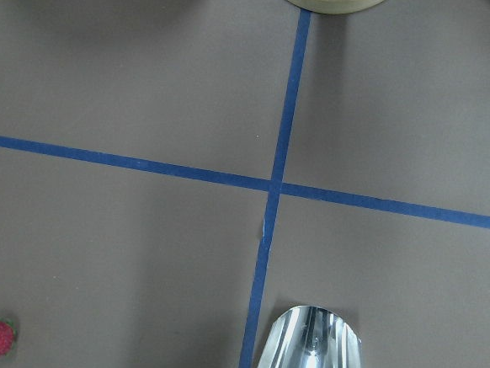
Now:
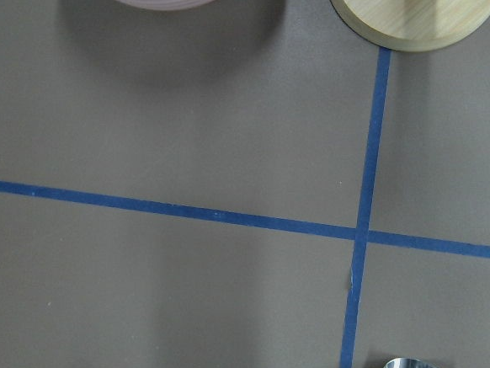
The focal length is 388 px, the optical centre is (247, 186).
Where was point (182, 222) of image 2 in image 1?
[107, 170]
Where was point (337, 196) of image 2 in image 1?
[253, 149]
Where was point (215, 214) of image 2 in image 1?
[138, 163]
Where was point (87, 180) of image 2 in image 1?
[20, 127]
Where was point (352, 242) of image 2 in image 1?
[266, 193]
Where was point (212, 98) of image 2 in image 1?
[141, 53]
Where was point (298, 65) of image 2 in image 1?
[223, 24]
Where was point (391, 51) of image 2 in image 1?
[311, 13]
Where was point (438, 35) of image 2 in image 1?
out of view
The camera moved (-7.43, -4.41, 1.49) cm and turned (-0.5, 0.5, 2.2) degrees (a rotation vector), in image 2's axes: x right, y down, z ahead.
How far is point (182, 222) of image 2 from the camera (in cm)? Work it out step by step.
Match in image 1: (107, 170)
Lens distortion: small
Corrected for the turn = (107, 170) rotated by (0.5, -0.5, -2.2) degrees = (103, 172)
Parallax in x = 103 - 182 = -79 px
Pixels from centre = 103 - 247 = -144 px
Depth = (focal length * move right - pixels from centre * move ahead) / parallax = (388 * (-7.43) - (-144) * 1.49) / (-79) = (-2882.84 - (-214.56)) / (-79) = -2668.28 / (-79) = 33.8 cm
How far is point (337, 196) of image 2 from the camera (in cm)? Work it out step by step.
Match in image 1: (253, 149)
Lens distortion: small
Corrected for the turn = (253, 149) rotated by (0.5, -0.5, -2.2) degrees = (248, 145)
Parallax in x = 248 - 337 = -89 px
Pixels from centre = 248 - 247 = 1 px
Depth = (focal length * move right - pixels from centre * move ahead) / parallax = (388 * (-7.43) - 1 * 1.49) / (-89) = (-2882.84 - 1.49) / (-89) = -2884.33 / (-89) = 32.4 cm
